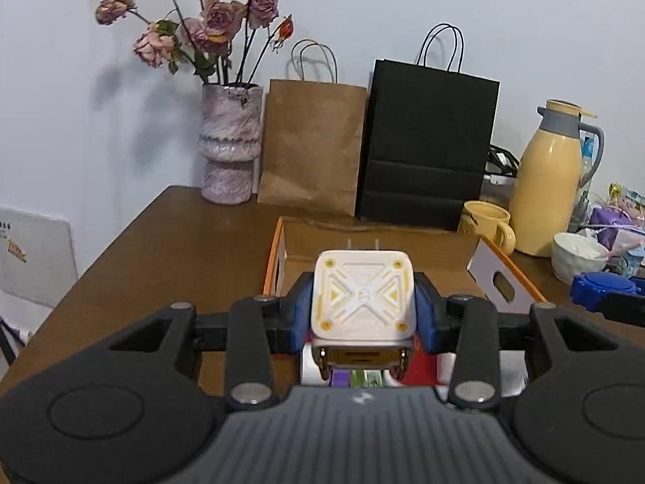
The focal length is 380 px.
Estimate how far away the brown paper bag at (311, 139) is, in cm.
81.3
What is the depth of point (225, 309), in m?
0.436
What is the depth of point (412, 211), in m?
0.797
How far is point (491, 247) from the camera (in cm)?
56.9
